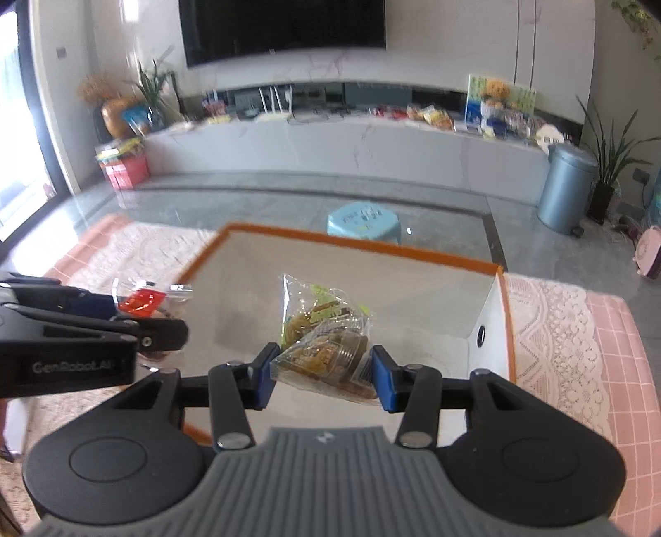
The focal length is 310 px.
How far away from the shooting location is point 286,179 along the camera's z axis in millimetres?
1638

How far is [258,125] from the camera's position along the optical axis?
1.526m

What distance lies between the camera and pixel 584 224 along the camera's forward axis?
49.03 inches

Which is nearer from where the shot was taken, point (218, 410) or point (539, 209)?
point (218, 410)

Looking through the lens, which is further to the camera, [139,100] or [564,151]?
[139,100]

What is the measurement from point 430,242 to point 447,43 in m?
1.083

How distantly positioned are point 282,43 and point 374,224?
1203mm

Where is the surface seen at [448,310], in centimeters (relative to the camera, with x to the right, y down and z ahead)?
(13.3, 3.4, 32.2)

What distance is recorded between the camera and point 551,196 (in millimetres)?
1164

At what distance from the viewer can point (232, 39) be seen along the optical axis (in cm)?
132.6

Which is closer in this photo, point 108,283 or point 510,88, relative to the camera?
point 108,283

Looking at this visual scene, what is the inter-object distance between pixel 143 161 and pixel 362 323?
2316 millimetres

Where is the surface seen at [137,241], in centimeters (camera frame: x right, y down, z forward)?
(-38.2, -7.7, 53.9)

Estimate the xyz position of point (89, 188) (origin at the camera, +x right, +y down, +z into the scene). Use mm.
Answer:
(-2107, -807, 2055)

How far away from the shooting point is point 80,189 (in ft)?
6.536

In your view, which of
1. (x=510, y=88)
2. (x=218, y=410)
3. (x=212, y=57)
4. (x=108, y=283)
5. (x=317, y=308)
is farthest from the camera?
(x=212, y=57)

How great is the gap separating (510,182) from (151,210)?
1966 millimetres

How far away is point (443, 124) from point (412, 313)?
1.396 metres

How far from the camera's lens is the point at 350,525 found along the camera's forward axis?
39 millimetres

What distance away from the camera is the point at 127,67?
1.550 m

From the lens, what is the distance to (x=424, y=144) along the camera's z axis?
4.516ft

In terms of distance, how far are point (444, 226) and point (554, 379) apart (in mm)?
1046

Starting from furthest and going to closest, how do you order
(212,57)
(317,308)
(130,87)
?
1. (130,87)
2. (212,57)
3. (317,308)
